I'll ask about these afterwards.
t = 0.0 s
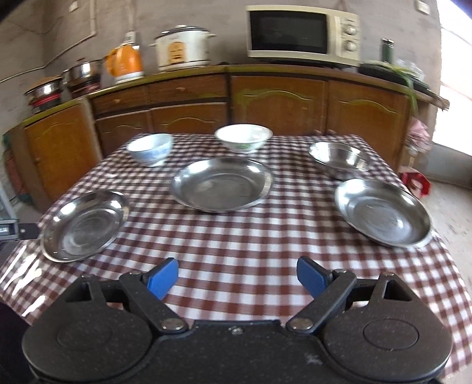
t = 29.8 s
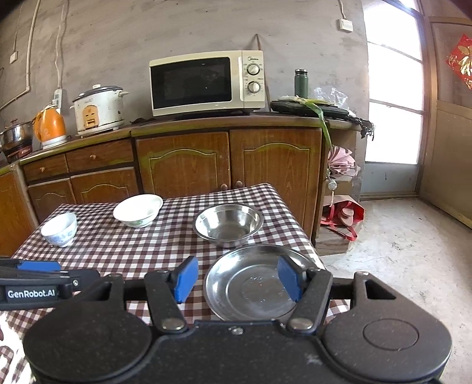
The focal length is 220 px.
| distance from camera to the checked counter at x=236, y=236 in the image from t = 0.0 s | 34.6 centimetres |
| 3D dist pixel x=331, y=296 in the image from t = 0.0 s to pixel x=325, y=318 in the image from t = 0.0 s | 1.3 centimetres |
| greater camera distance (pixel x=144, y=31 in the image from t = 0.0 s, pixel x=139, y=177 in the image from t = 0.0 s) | pixel x=144, y=31 in the image from t = 0.0 s |
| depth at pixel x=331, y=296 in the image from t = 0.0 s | 6.8 centimetres |
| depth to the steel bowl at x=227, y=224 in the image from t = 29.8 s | 56.9 centimetres |
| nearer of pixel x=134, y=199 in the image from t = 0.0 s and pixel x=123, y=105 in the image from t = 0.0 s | pixel x=134, y=199 in the image from t = 0.0 s |
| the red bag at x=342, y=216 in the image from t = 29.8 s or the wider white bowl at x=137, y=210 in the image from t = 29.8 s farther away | the red bag |
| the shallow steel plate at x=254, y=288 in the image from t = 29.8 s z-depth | 38.6 centimetres |
